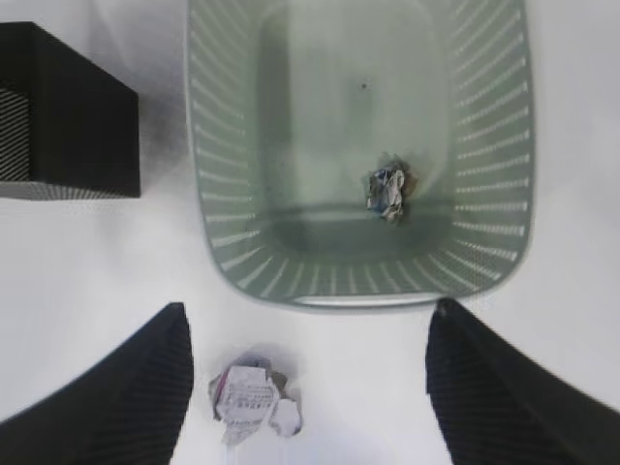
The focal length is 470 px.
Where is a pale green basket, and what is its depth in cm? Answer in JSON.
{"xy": [306, 87], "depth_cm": 30.8}
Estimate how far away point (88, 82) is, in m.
0.252
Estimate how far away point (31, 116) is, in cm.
20.7
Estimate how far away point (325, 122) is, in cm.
30.7
